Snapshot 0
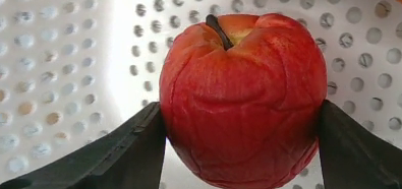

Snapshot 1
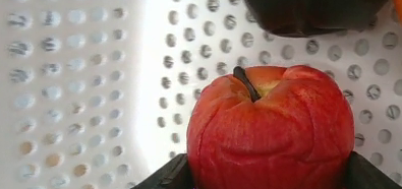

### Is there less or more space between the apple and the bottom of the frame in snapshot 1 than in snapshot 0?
less

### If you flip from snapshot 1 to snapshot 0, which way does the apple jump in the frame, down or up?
up

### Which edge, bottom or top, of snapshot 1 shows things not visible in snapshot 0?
top

